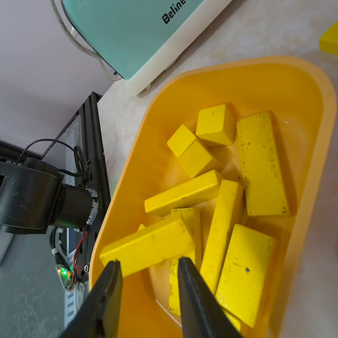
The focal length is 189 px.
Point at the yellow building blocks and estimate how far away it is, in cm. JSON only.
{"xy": [259, 163], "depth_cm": 17.1}
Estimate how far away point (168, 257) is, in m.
0.176
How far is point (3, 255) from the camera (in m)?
0.550
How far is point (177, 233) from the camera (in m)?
0.173
